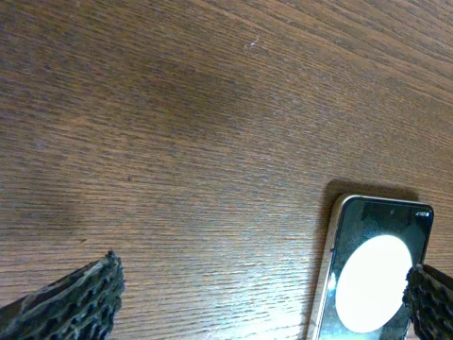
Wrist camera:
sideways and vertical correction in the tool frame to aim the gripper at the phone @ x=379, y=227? 6.0 centimetres right, 2.8 centimetres down.
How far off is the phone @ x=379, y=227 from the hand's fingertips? 9.2 centimetres.
